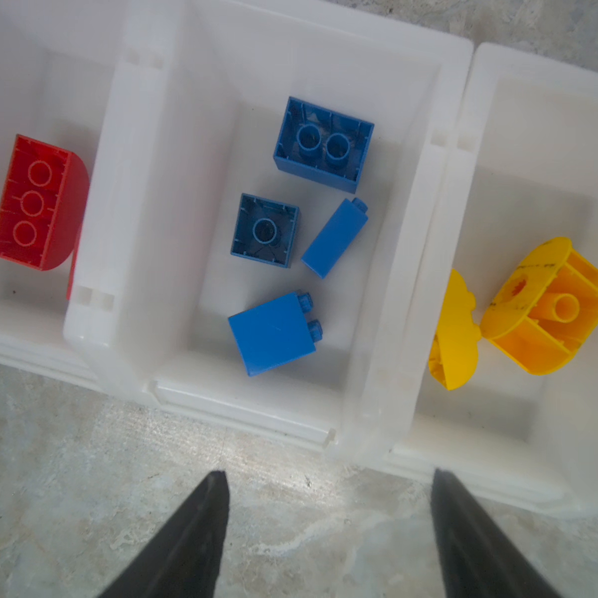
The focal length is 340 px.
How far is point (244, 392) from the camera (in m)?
0.175
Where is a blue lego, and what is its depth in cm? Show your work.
Location: (323, 140)
Edges: (280, 131), (364, 159)
Size in the image = √((364 - 280)² + (159 - 131)²) = 89 px
Real size ≈ 4.7 cm
Distance from the camera = focal length · real size / size in the image = 340 · 4.7 / 89 = 18.0 cm
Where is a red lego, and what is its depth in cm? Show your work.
Location: (47, 177)
Edges: (27, 265), (56, 147)
Size in the image = √((56 - 27)² + (265 - 147)²) = 122 px
Real size ≈ 6.3 cm
Distance from the camera = focal length · real size / size in the image = 340 · 6.3 / 122 = 17.6 cm
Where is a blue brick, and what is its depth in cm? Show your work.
Location: (266, 223)
Edges: (236, 224), (293, 236)
Size in the image = √((293 - 236)² + (236 - 224)²) = 58 px
Real size ≈ 3.1 cm
Distance from the camera = focal length · real size / size in the image = 340 · 3.1 / 58 = 18.2 cm
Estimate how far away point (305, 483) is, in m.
0.216
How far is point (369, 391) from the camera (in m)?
0.131
